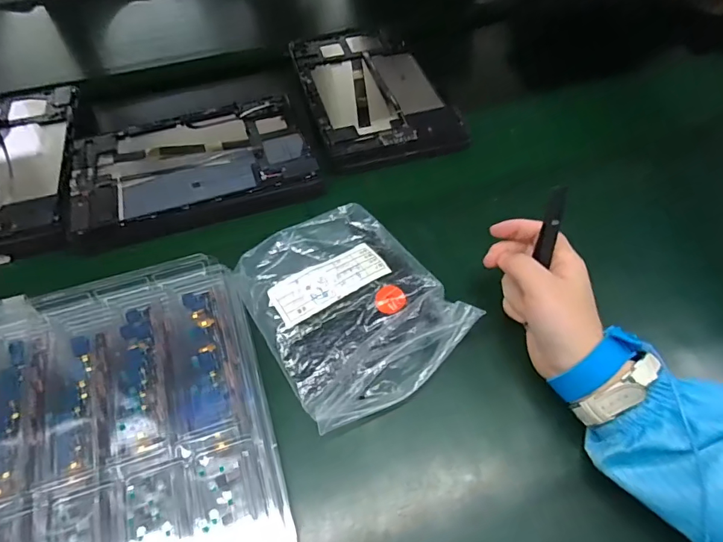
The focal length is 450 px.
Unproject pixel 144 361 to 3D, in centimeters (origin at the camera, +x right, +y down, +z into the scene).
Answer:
(-15.4, 6.4, 31.8)

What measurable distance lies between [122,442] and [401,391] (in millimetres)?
185

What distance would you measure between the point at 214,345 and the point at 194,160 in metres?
0.22

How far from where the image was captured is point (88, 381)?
0.31m

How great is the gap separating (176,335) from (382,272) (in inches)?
6.53

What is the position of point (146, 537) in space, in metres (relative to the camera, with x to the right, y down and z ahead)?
(-0.122, 0.150, 0.254)

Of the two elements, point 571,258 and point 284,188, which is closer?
point 571,258

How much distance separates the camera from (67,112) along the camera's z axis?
1.631 ft

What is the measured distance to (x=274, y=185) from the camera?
437mm

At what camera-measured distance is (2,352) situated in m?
0.32

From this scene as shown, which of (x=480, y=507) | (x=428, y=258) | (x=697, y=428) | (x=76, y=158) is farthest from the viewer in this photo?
(x=76, y=158)

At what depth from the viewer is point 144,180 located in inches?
17.44

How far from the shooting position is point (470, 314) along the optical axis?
336 millimetres

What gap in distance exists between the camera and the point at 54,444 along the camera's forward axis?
0.28m

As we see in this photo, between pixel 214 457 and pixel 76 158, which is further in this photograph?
pixel 76 158

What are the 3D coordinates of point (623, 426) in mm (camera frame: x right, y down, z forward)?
(163, 97, 281)

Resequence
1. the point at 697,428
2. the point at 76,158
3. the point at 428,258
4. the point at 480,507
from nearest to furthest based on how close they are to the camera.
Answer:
the point at 697,428
the point at 480,507
the point at 428,258
the point at 76,158

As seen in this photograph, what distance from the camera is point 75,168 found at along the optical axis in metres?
0.45

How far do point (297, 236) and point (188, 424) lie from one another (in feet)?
0.55

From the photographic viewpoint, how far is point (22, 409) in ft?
0.98

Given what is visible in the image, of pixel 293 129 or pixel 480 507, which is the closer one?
pixel 480 507

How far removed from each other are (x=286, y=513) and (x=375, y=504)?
5.7 cm

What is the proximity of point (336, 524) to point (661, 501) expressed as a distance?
0.19 metres
